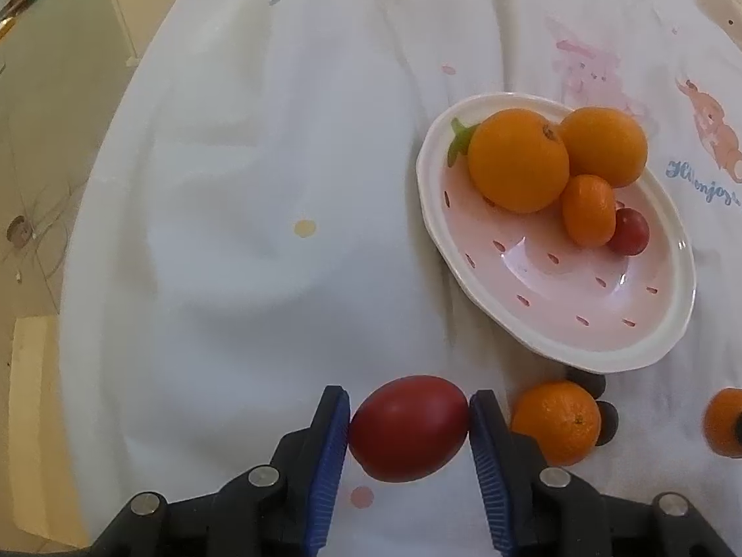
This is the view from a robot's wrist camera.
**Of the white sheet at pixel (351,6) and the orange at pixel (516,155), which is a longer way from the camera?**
the white sheet

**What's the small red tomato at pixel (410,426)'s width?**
3.8 cm

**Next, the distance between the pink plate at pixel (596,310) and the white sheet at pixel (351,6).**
28.6 cm

